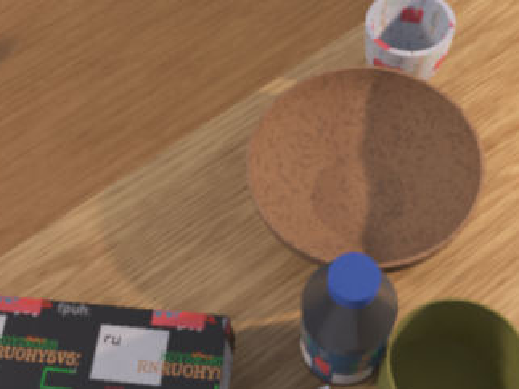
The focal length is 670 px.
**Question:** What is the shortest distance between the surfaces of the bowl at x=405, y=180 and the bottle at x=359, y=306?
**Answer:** Approx. 1 cm

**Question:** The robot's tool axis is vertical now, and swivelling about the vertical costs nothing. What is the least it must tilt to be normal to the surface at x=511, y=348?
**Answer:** Approx. 90 degrees

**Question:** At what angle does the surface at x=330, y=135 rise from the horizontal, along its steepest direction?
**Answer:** Approx. 32 degrees

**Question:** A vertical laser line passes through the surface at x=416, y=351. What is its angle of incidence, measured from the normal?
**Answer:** Approx. 1 degree

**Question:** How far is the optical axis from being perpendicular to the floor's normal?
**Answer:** Approx. 60 degrees

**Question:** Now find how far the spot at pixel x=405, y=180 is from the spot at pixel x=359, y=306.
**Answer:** Approx. 21 cm

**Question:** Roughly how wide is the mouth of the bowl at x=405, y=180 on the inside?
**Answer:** Approx. 18 cm

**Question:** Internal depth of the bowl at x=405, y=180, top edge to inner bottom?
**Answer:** Approx. 6 cm

